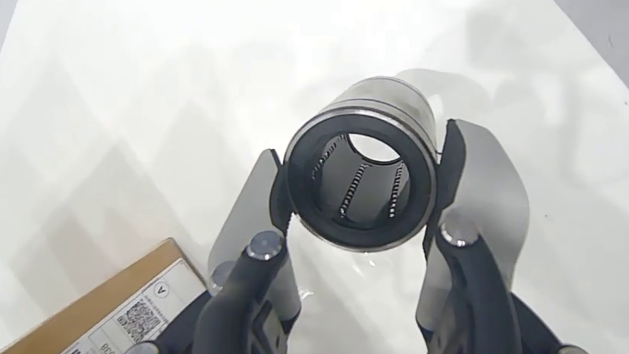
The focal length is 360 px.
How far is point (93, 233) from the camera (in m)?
0.36
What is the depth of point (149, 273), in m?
0.29
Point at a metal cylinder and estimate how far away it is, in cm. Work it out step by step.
Pixel: (345, 207)
Edges: (285, 163), (435, 163)
Size in the image = 435 - 285 = 150 px
Actual size ≈ 4.6 cm
Distance from the camera = focal length · actual size / size in the image = 360 · 4.6 / 150 = 11.0 cm
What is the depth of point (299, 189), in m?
0.12
